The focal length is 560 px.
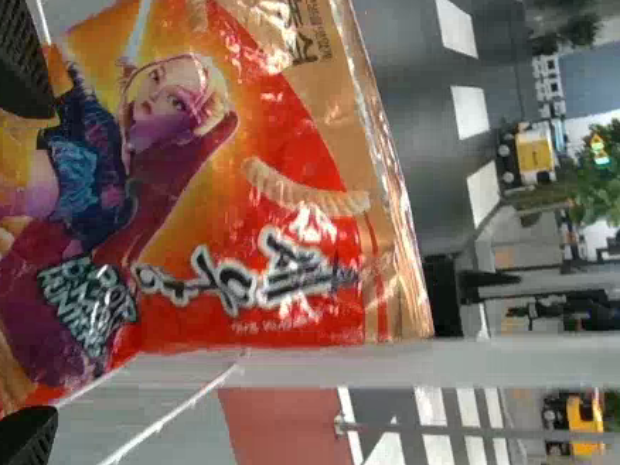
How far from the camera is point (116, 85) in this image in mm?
214

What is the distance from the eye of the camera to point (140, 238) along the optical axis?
0.218 m

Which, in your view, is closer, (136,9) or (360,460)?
(136,9)

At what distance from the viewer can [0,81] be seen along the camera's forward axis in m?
0.137

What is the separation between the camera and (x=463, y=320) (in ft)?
11.278

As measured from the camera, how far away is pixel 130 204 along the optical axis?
218mm

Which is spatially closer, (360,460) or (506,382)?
(506,382)

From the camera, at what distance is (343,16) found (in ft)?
0.697

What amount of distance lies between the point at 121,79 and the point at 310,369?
14.4 centimetres

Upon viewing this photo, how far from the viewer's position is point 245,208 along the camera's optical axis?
20.6 centimetres

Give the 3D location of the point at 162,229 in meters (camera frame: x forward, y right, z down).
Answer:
(0.214, -0.057, -0.001)

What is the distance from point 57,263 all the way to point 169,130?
7.6 cm

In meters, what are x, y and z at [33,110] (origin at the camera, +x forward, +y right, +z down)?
(0.153, -0.077, -0.034)

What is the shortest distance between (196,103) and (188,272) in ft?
0.209

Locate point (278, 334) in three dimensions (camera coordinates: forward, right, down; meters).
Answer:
(0.218, -0.013, 0.040)

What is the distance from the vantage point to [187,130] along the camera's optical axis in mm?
207

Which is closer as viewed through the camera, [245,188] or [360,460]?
[245,188]

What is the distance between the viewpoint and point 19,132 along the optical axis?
224mm

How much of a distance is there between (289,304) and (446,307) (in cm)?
334.8

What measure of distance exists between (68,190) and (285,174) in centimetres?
9.3

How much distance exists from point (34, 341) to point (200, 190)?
4.03 inches
